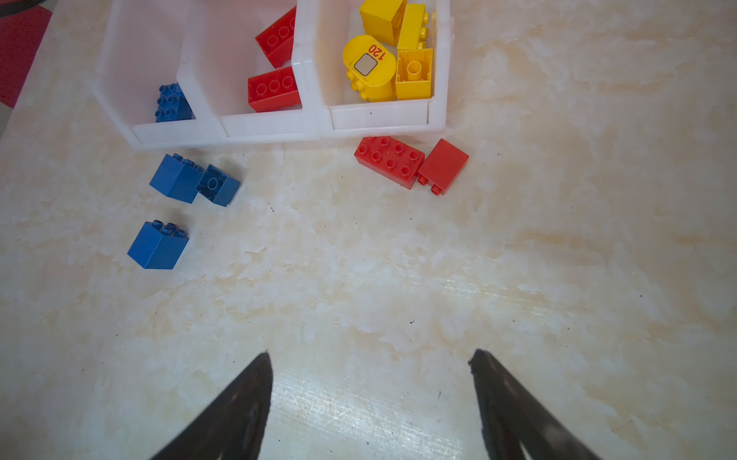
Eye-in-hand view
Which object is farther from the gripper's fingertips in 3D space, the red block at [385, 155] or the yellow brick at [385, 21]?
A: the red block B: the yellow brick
B

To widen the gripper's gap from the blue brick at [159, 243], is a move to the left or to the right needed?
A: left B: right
B

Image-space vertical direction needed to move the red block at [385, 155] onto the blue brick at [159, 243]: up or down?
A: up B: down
B

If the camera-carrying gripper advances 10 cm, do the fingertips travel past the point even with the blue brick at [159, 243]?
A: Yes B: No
B

